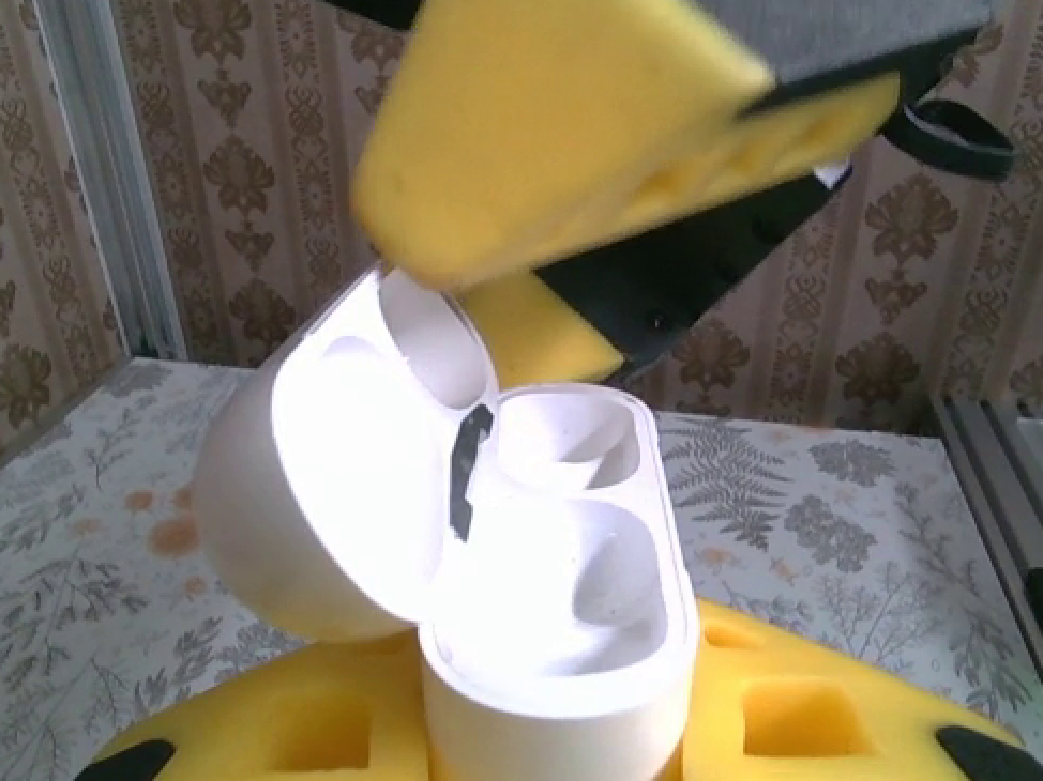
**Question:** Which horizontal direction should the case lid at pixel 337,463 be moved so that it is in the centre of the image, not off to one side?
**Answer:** right

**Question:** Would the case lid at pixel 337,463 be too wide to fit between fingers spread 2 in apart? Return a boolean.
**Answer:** False

